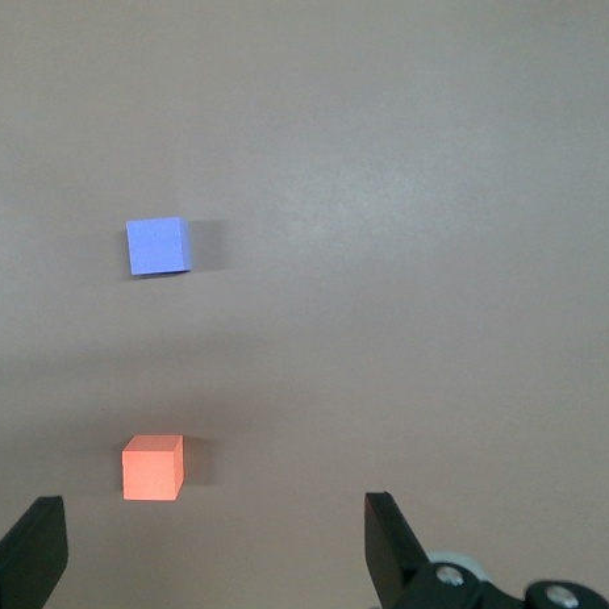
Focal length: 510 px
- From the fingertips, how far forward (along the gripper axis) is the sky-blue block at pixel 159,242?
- 41.4 cm more.
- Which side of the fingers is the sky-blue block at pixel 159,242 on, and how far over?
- Should be 8.4 cm left.
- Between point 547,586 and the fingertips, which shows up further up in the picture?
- The fingertips are further up in the picture.
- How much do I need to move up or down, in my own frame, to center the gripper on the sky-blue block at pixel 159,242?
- I'd say 9.6 cm up.
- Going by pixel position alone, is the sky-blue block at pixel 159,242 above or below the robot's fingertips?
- In the picture, the sky-blue block at pixel 159,242 is above the robot's fingertips.
